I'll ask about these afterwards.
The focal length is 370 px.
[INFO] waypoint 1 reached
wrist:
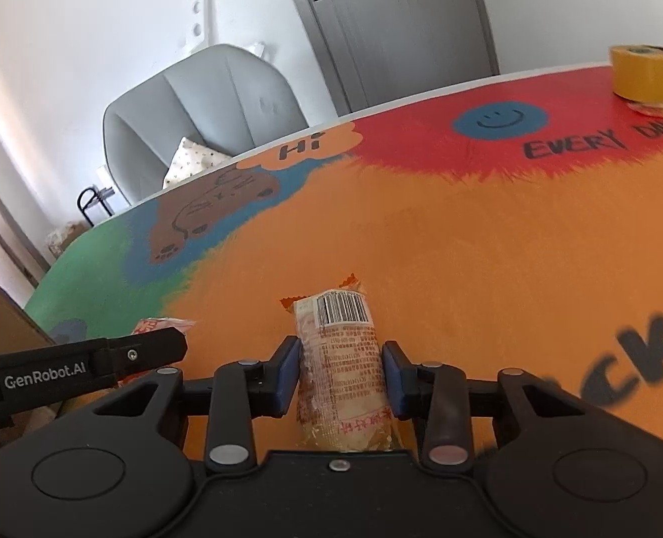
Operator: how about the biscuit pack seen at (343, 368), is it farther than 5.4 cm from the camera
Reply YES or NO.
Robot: YES
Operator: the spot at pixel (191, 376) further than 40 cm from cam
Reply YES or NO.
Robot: NO
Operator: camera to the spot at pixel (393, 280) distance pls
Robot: In camera coordinates, the spot at pixel (393, 280) has a depth of 20.9 cm.
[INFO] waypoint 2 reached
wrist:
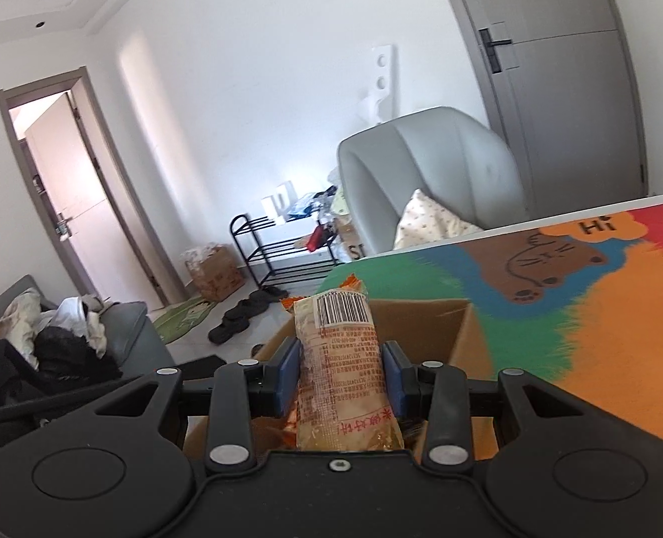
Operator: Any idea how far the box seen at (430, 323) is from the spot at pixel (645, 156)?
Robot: Measured in 3D, the distance from the box seen at (430, 323) to the spot at pixel (645, 156) is 203.9 cm.
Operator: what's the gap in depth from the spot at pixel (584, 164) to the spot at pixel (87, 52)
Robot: Subtracting the depth of the spot at pixel (584, 164) from that of the spot at pixel (87, 52) gives 46.9 cm.
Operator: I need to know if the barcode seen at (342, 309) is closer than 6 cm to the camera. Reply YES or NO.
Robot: NO
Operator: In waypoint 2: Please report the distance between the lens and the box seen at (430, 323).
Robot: From the lens, the box seen at (430, 323) is about 27.7 cm away.
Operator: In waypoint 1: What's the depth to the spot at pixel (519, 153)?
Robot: The spot at pixel (519, 153) is at a depth of 25.6 cm.
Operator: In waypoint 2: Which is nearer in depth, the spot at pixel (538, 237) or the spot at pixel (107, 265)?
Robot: Between the spot at pixel (107, 265) and the spot at pixel (538, 237), the nearer to the camera turns out to be the spot at pixel (538, 237).
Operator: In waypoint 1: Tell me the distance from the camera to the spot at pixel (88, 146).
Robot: The estimated depth of the spot at pixel (88, 146) from the camera is 184.5 cm.
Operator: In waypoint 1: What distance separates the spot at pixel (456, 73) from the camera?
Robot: From where the picture was taken, the spot at pixel (456, 73) is about 162.6 cm away.
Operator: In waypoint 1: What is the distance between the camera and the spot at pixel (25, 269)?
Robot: The spot at pixel (25, 269) has a depth from the camera of 218.1 cm.
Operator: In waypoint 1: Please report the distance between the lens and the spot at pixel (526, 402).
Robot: Looking through the camera, the spot at pixel (526, 402) is about 7.2 cm away.
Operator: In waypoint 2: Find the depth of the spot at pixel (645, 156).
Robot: The distance from the camera to the spot at pixel (645, 156) comes out to 139.0 cm.
